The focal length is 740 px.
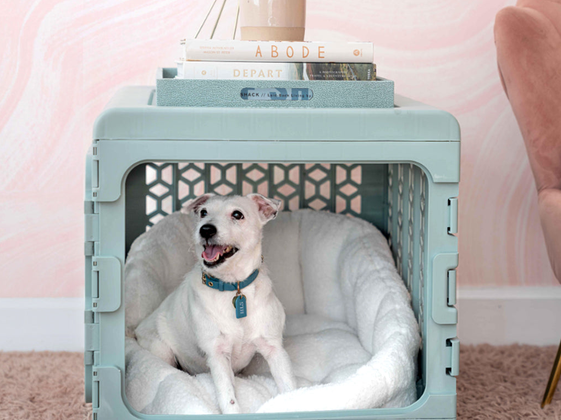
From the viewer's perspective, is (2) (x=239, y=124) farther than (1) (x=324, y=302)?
No

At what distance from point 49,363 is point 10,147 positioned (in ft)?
1.72

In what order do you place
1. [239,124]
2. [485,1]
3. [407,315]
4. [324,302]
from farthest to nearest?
[485,1], [324,302], [407,315], [239,124]

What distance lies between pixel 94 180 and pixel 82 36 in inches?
33.0

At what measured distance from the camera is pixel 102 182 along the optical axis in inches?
38.6

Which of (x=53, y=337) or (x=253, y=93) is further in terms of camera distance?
(x=53, y=337)

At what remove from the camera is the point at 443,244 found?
109 centimetres

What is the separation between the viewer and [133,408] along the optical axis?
1086mm

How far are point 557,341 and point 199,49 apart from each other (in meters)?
1.34

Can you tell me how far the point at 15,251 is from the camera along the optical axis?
1775mm

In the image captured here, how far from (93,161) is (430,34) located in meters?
1.12

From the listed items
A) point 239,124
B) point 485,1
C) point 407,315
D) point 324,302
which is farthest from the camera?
point 485,1

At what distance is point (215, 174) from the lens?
1.70m

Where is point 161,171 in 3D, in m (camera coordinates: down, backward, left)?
(-0.09, -1.66, 0.27)

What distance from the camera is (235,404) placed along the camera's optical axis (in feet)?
3.87

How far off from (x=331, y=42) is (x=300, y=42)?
0.05 meters

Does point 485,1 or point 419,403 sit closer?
point 419,403

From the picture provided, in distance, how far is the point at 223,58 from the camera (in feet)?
3.55

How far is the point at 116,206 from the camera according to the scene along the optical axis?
0.99 metres

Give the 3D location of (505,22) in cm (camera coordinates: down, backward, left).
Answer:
(-37, -149, -44)

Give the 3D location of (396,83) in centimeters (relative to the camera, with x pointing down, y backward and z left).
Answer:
(-31, -184, -28)

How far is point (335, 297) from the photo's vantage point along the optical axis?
1551 millimetres

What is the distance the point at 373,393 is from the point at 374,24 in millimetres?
1016
